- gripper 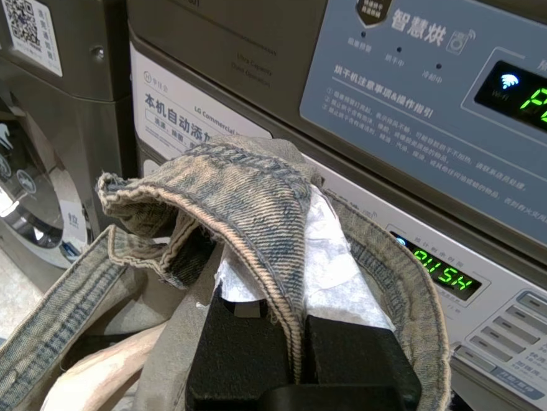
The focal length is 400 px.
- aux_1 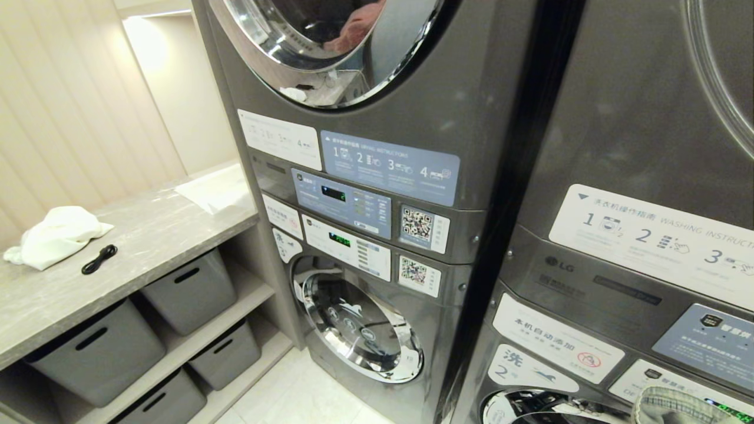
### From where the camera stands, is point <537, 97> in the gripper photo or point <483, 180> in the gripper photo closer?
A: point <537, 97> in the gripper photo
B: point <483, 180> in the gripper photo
A

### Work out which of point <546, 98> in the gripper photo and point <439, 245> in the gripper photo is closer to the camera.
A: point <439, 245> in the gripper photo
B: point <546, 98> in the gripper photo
B

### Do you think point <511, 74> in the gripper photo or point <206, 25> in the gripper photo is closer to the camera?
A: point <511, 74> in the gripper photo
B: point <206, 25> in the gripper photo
A

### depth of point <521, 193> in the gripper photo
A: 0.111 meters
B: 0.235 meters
B

